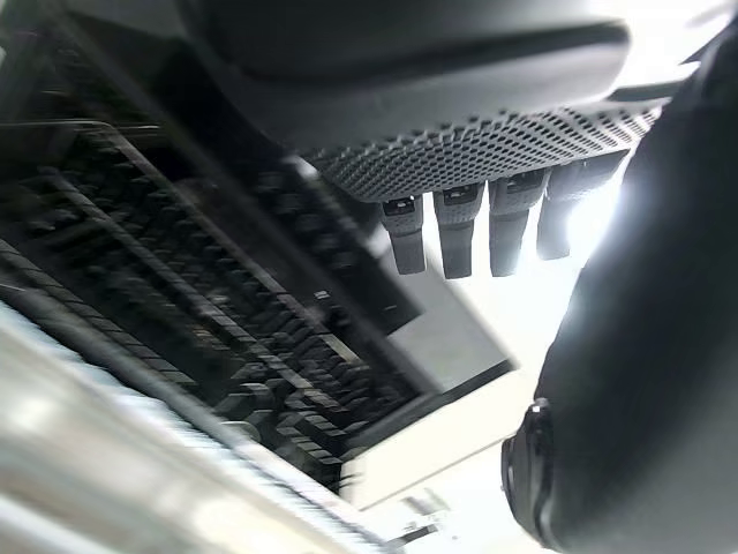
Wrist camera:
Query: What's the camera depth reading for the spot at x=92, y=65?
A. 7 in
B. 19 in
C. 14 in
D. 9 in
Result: A.
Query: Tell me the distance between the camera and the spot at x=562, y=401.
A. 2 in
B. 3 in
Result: B.
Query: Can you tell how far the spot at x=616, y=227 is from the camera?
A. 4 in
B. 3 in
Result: B.
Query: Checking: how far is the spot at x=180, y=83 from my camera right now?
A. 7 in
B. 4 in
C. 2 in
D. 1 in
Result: A.
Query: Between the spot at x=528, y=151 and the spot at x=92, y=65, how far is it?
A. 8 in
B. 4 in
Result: A.
